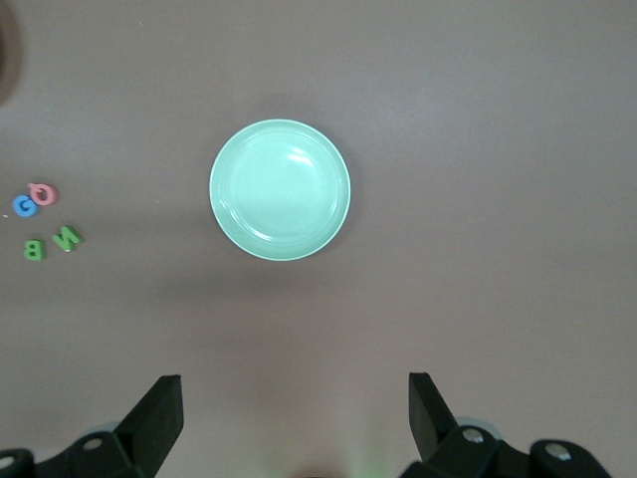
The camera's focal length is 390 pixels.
**Question:** Please report the distance between the lens and pixel x=531, y=154.
**Answer:** ~54.4 centimetres

**Question:** For this image, determine the depth of pixel x=560, y=347.
**Answer:** ~60.6 centimetres

**Question:** I need to know which of pixel x=196, y=181 and pixel x=20, y=420 is farther from the camera.
**Answer:** pixel x=20, y=420

**Question:** the camera and pixel x=499, y=260 more than 30 centimetres apart?
**Answer:** yes

